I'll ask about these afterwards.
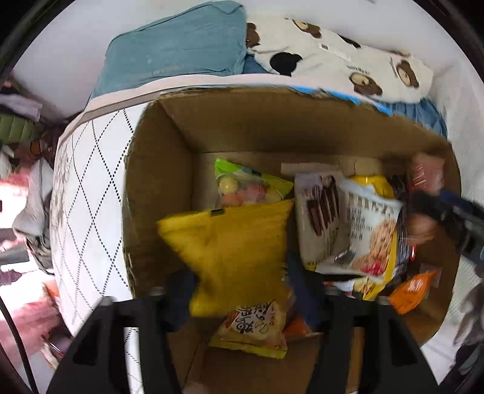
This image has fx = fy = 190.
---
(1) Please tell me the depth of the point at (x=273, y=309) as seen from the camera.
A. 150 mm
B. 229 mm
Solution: A
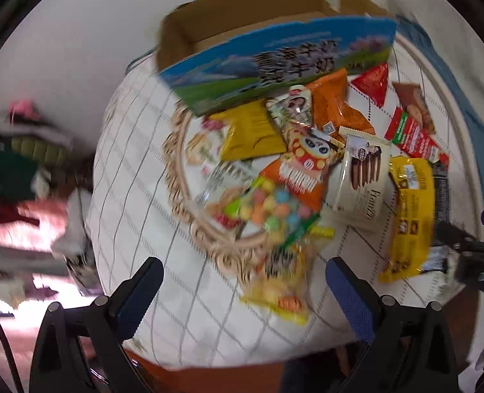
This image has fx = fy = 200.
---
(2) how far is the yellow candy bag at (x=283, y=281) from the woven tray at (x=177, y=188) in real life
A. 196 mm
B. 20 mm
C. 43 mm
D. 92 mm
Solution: A
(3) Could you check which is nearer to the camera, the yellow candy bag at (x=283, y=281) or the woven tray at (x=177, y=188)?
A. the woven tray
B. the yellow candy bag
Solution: B
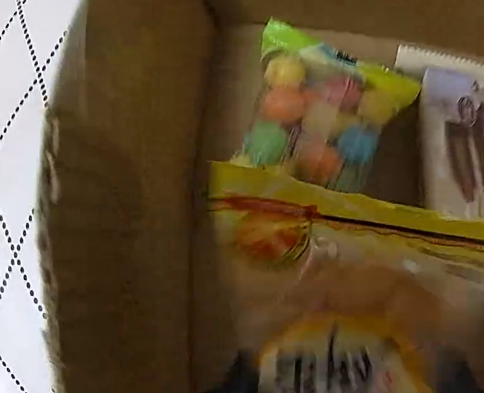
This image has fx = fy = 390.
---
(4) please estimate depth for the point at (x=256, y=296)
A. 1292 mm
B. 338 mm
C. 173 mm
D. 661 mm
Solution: C
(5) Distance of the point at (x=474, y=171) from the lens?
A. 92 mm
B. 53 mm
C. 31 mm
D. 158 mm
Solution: D
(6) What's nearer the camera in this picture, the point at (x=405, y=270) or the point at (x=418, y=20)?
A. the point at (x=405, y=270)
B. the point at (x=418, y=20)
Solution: A
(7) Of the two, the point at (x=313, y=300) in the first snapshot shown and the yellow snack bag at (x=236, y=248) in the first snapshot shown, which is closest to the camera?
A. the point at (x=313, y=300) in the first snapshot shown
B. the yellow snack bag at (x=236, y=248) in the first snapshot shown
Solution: A
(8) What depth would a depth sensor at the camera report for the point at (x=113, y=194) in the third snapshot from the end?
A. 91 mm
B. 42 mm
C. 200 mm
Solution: C
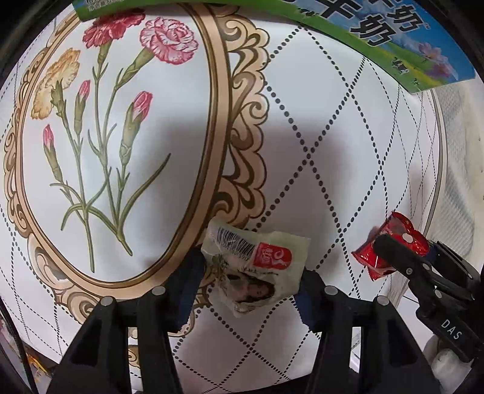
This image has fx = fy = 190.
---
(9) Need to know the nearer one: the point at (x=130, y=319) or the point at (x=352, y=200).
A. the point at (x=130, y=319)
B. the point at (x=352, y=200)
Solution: A
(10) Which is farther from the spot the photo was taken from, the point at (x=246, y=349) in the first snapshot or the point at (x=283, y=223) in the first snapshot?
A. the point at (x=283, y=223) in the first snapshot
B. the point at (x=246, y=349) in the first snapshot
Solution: B
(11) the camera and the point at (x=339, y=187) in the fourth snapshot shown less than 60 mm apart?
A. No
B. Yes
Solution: A
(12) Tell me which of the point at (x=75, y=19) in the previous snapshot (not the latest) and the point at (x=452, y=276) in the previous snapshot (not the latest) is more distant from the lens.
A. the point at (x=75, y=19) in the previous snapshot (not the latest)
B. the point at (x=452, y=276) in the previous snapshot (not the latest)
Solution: B
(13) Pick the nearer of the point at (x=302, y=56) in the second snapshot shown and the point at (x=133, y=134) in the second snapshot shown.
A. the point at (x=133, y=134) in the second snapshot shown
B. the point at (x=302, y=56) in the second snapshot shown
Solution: B
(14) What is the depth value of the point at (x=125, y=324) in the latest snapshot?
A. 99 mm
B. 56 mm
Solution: B
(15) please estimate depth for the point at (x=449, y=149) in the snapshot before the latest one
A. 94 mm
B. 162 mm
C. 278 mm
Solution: B
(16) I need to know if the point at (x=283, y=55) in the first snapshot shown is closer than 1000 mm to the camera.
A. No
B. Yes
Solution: B
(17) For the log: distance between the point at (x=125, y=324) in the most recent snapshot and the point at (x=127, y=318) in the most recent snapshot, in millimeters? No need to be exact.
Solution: 5 mm.
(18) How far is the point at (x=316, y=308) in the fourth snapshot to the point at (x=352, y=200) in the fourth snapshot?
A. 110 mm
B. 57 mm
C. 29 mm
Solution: A
